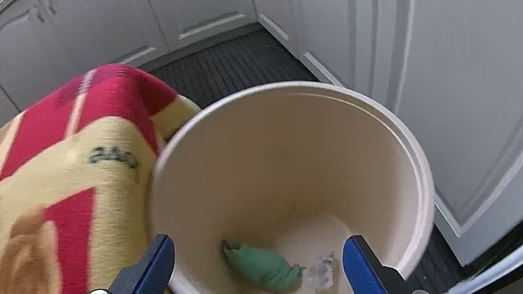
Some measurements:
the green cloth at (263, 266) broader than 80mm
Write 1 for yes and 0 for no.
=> 0
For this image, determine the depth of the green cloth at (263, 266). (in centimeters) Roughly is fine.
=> ~38cm
